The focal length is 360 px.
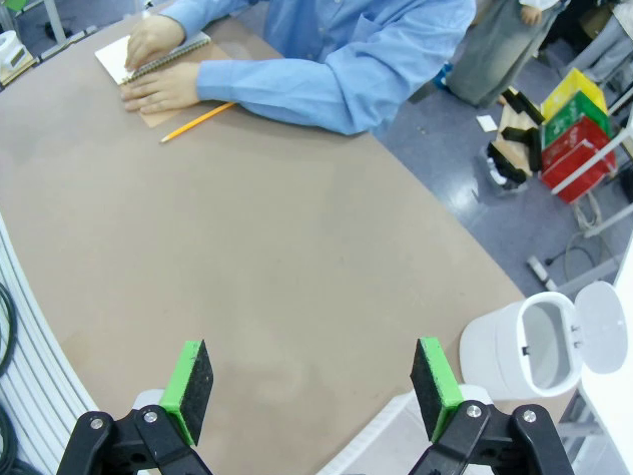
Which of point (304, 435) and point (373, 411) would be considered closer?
point (304, 435)

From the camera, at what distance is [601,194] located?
204.7cm

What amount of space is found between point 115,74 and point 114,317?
0.460m

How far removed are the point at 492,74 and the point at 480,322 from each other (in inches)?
71.95

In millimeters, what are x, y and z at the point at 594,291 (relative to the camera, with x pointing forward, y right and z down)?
(362, 353, 66)

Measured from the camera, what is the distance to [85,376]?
384 millimetres

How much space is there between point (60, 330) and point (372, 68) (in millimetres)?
603

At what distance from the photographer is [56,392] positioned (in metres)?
0.462

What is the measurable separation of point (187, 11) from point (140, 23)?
94 millimetres

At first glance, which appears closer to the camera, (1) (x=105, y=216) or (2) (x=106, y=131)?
(1) (x=105, y=216)

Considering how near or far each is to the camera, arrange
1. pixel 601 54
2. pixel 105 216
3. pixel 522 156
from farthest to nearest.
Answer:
pixel 601 54 → pixel 522 156 → pixel 105 216

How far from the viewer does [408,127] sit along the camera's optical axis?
184.5 cm

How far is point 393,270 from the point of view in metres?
0.523

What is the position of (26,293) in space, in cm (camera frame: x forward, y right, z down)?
(50.8, -53.0, 9.8)

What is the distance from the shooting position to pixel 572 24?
2.669 meters

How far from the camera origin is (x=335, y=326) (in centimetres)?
47.5

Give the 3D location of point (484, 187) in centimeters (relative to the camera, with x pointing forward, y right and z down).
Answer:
(179.8, 89.8, -26.9)

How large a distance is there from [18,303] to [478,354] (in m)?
0.777

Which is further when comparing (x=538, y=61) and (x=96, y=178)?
(x=538, y=61)

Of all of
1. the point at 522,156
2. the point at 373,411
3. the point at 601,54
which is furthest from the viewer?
the point at 601,54

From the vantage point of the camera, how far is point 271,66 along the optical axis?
54.4cm

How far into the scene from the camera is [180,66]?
21.42 inches

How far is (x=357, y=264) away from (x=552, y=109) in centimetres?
244.4
